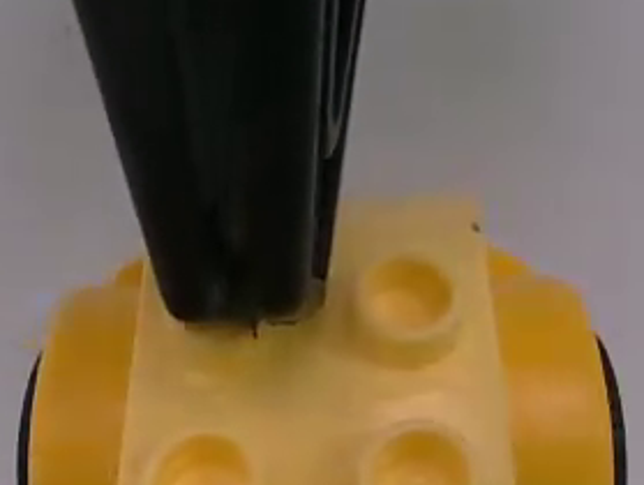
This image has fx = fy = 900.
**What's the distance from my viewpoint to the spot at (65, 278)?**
13.6 cm

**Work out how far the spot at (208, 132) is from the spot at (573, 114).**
10.0 cm

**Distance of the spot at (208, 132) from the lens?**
6.1 cm

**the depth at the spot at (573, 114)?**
14.8 cm

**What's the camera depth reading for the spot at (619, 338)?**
12.4 cm

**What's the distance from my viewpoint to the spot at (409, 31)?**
16.2 cm

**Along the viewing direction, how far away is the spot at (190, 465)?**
7.3 cm

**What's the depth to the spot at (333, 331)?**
8.0 cm

